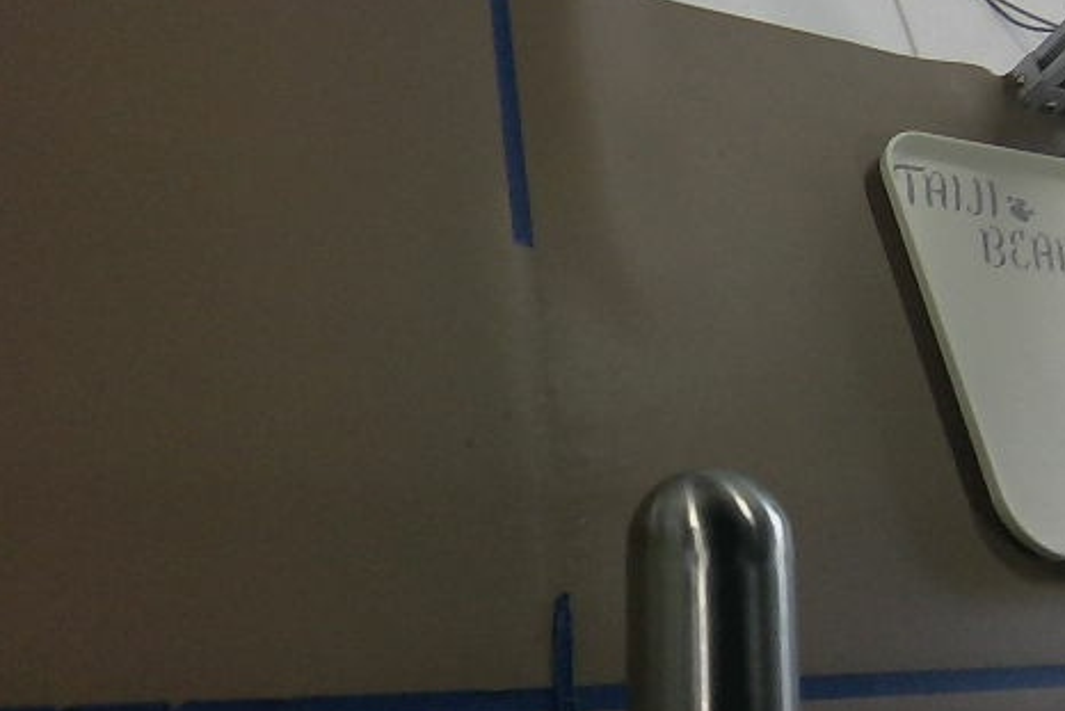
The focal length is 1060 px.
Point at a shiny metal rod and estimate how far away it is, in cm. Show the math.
Pixel: (714, 650)
Endpoints: (629, 660), (794, 660)
Size in pixels = 794 − 629 = 165 px
Real size ≈ 2.1 cm
Depth = focal length × real size / size in pixels = 1060 × 2.1 / 165 = 13.5 cm
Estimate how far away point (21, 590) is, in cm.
33.7
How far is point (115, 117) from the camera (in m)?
0.438
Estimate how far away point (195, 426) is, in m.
0.386
